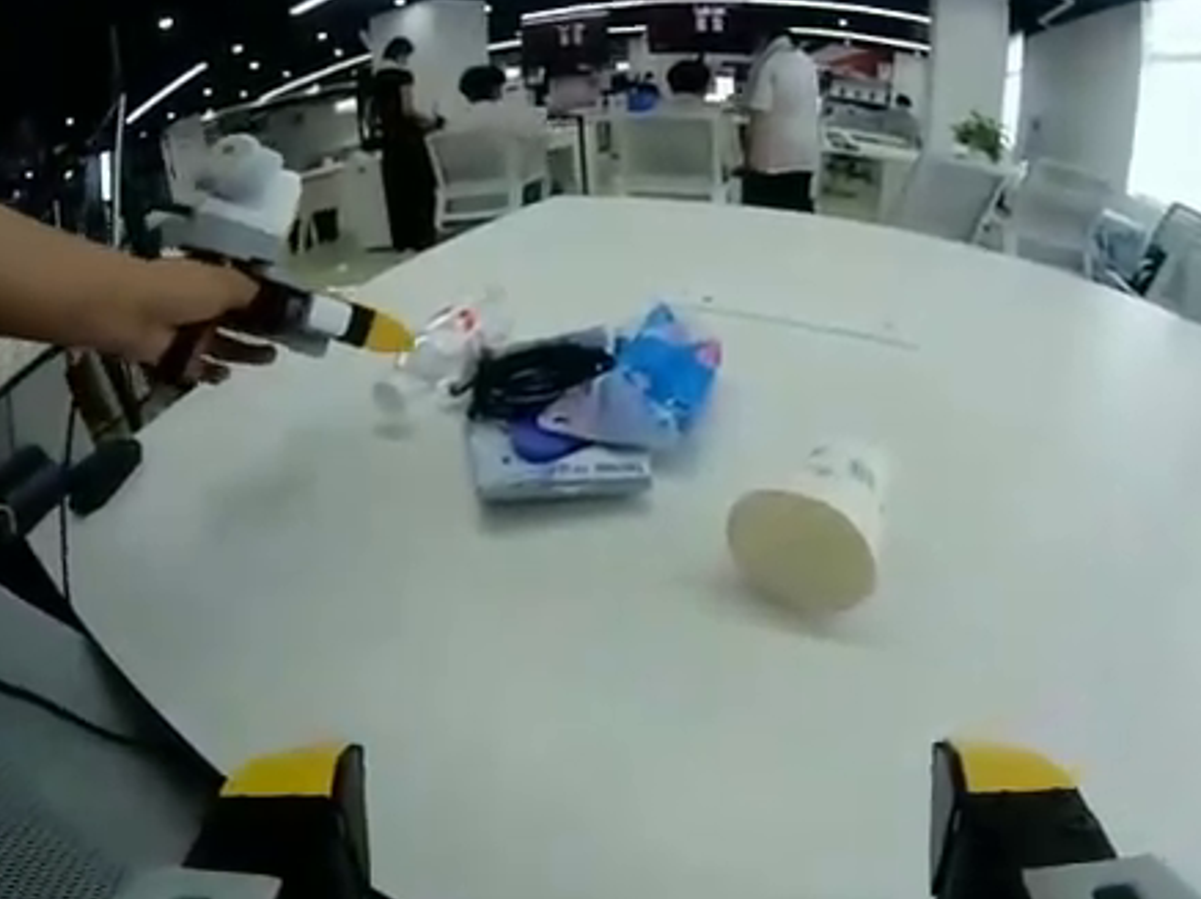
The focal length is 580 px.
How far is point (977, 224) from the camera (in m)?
1.418
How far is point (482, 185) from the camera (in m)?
2.725
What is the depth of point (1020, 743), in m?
0.208
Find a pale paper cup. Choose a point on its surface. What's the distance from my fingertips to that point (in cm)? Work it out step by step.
Where the fingertips would meet: at (692, 738), depth ≈ 12.8 cm
Pale paper cup: at (803, 537), depth ≈ 26.0 cm
Ahead = object depth - fingertip depth = 26.0 - 12.8 = 13.2 cm
Right of the fingertips ≈ 6.2 cm
Down from the fingertips ≈ -3.9 cm
Distance = √(ahead² + right² + down²) = √(13.2² + 6.2² + (-3.9)²) = 15.1 cm
